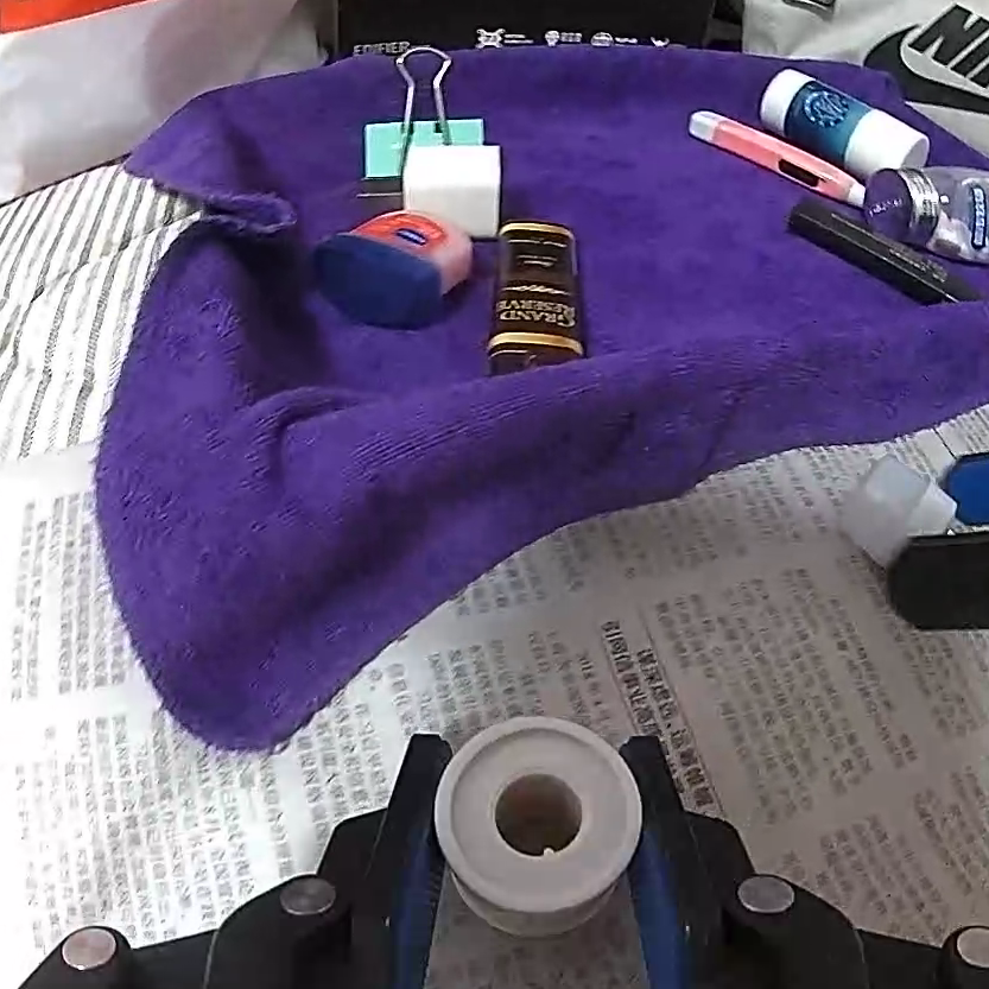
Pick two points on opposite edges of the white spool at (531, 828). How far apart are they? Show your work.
Actual size ≈ 2.8 cm
Edge pixels: (447, 862), (636, 786)
Size in pixels = √((636 − 447)² + (862 − 786)²) = 204 px
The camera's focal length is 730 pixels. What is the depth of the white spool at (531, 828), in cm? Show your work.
Depth = focal length × actual size / size in pixels = 730 × 2.8 / 204 = 10.0 cm
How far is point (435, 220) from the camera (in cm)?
18.4
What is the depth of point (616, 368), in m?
0.134
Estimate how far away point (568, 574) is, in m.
0.151
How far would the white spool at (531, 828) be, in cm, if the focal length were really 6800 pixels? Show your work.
Depth = focal length × actual size / size in pixels = 6800 × 2.8 / 204 = 93.3 cm
